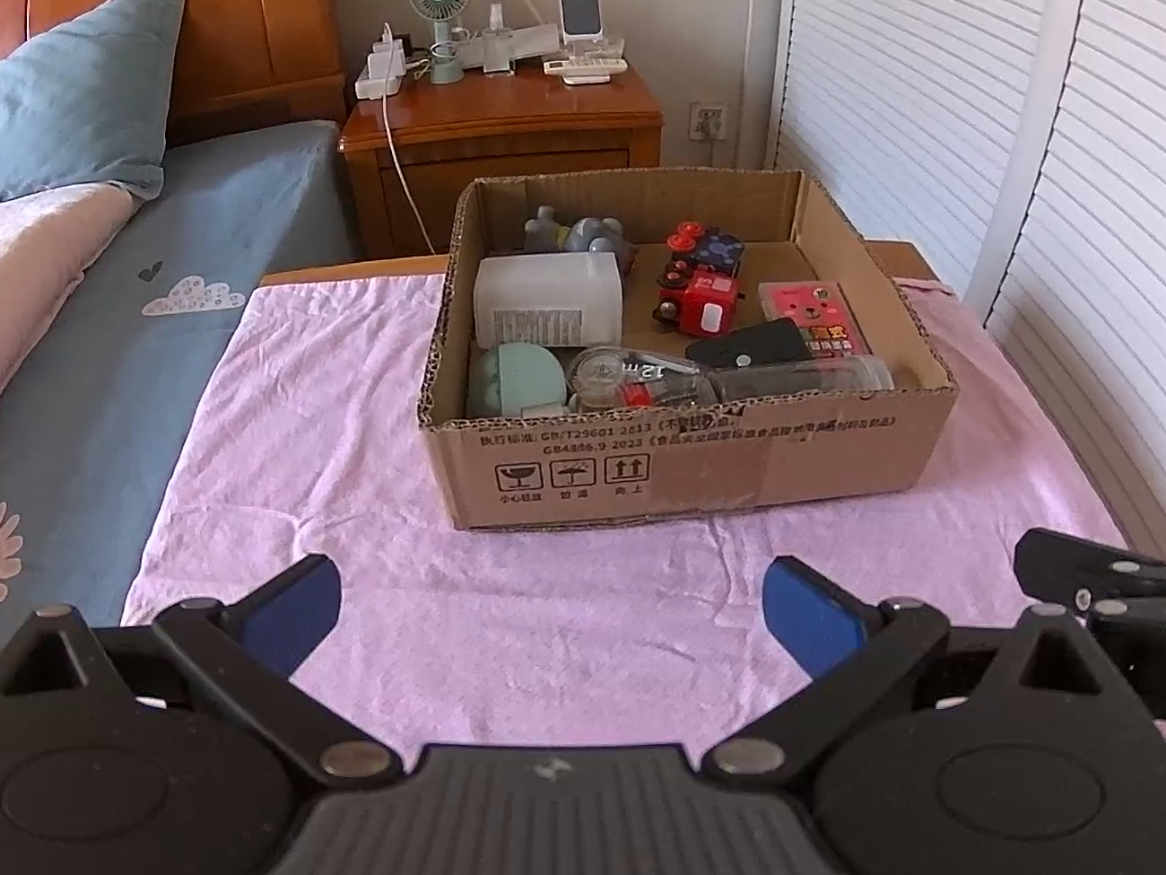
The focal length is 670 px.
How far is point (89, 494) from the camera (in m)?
0.449
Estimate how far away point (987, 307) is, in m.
0.635
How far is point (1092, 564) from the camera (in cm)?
11.2
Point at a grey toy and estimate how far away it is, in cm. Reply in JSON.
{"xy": [583, 241], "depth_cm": 42.0}
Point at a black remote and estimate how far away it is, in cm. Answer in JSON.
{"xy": [749, 342], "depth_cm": 37.1}
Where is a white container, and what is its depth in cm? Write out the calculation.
Location: (547, 309)
Edges: (473, 303), (622, 298)
Size in the image = √((622 - 473)² + (303 - 298)²) = 149 px
Physical size ≈ 8.2 cm
Distance = focal length × physical size / size in the image = 670 × 8.2 / 149 = 36.9 cm
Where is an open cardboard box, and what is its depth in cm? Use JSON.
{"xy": [695, 466], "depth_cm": 29.7}
